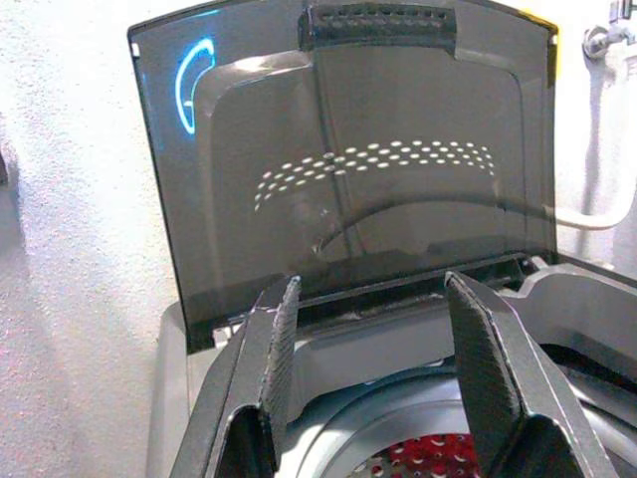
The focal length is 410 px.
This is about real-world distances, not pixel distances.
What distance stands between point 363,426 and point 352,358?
13.2cm

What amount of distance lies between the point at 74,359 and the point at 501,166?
553mm

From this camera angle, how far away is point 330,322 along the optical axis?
15.94 inches

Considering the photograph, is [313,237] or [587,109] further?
[587,109]

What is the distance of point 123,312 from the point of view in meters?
0.50

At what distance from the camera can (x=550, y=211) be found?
1.565 feet

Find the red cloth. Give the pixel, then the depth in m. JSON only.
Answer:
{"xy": [427, 457], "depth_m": 0.568}

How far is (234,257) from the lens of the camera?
1.225ft

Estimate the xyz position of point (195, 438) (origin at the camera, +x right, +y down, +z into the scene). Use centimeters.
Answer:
(-2.0, 3.3, 6.4)

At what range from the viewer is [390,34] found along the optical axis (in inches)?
14.52

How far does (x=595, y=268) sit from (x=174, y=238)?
44.2cm

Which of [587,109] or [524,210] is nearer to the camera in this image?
[524,210]

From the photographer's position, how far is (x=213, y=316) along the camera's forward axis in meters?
0.37

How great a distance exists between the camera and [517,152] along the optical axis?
1.485 feet

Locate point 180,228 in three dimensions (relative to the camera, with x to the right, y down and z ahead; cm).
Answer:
(-12.2, -0.5, 35.0)

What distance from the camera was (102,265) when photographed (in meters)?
0.49

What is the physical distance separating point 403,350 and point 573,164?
1.536ft

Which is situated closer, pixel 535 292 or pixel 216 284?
pixel 216 284
